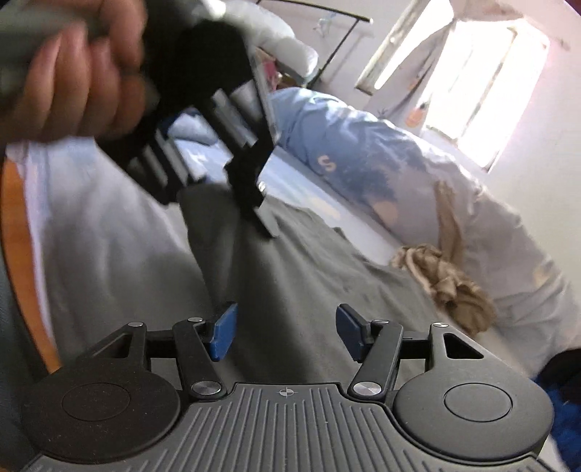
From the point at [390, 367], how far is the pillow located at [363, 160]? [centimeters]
roughly 74.9 cm

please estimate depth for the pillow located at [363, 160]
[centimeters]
roughly 73.7 cm

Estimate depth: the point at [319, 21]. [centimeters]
roughly 130.3 cm

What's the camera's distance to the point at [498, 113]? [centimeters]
roughly 103.1 cm

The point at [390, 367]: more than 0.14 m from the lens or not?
no

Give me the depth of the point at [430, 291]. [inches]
roughly 16.1 in

